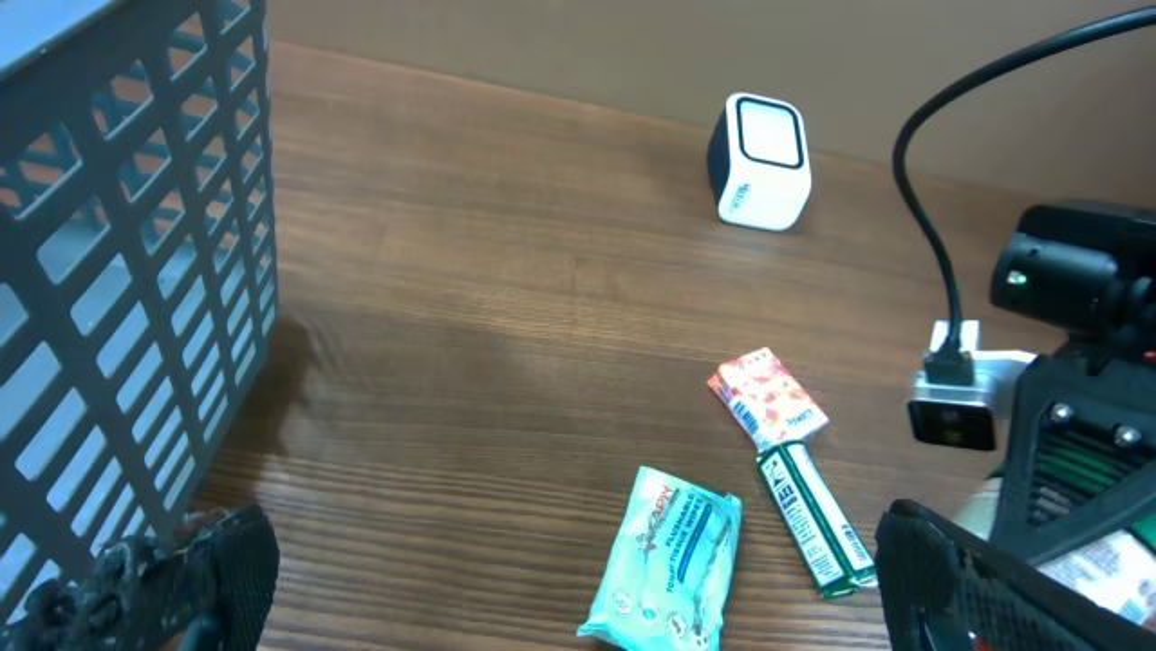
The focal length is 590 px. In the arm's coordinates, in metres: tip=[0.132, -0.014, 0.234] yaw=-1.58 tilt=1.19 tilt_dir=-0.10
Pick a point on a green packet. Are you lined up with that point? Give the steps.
Green packet: at (840, 566)
Where the gripper would land, going straight down: below the image
Gap right in the image ≈ 0.214 m
Gap up in the image ≈ 0.088 m
Image right, in the arm's axes = (cos(yaw), sin(yaw)) = (cos(-1.58), sin(-1.58)) = (-0.009, -1.000)
Image up, in the arm's axes = (-sin(yaw), cos(yaw)) = (1.000, -0.009)
Move = gap right · image right + gap up · image up = 0.214 · (-0.009, -1.000) + 0.088 · (1.000, -0.009) = (0.086, -0.215) m
Target = tip + move = (0.132, -0.014) + (0.086, -0.215) = (0.218, -0.229) m
Length of the move = √(0.086² + (-0.215)²) = 0.232 m
Lined up (within 0.02 m)? 0.232 ≥ 0.02, so no
